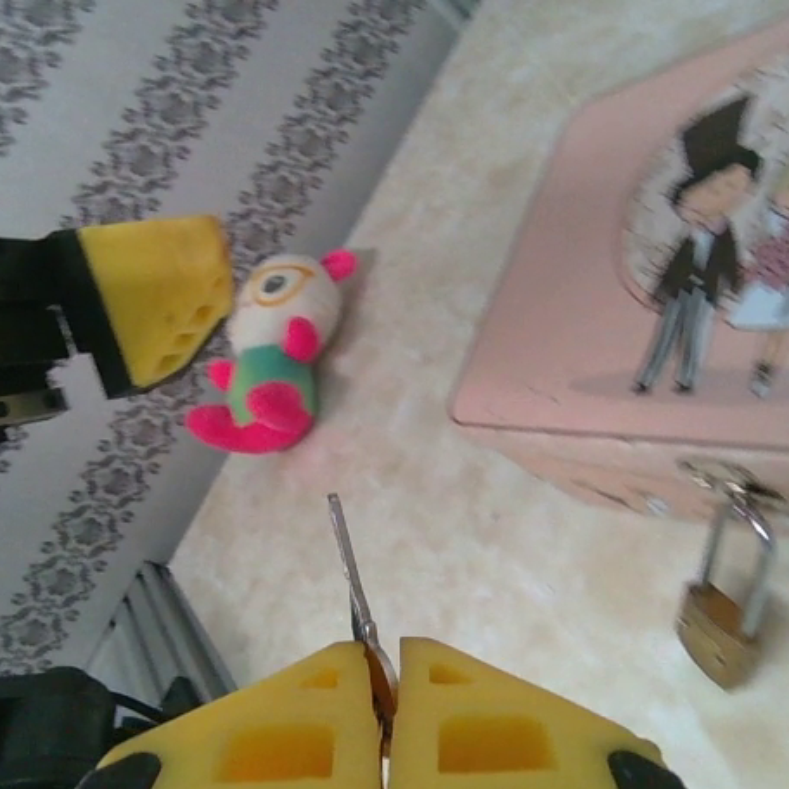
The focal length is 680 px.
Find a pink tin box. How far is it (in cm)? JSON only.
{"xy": [706, 307], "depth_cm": 21.9}
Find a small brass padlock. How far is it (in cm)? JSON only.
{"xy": [718, 630], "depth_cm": 23.1}
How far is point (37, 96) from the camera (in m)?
0.61
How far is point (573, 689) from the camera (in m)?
0.29
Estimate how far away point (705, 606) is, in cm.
23.8
